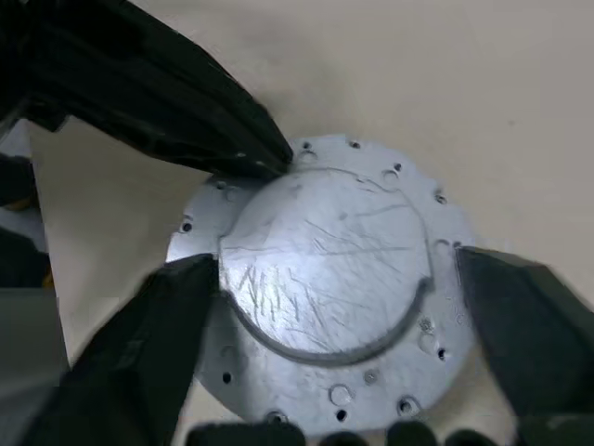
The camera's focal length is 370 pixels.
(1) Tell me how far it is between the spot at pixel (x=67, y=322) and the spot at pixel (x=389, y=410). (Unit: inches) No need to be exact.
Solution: About 5 inches
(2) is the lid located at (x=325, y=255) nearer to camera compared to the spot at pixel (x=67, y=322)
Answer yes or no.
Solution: Yes
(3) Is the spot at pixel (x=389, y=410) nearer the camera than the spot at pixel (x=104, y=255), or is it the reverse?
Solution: The spot at pixel (x=389, y=410)
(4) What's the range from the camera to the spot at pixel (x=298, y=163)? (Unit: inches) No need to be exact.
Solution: About 5 inches
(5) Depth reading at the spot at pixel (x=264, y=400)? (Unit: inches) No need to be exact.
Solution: About 3 inches
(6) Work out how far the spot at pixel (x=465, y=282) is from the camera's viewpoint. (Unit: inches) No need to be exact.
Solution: About 4 inches
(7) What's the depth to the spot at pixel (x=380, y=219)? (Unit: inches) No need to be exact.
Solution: About 4 inches
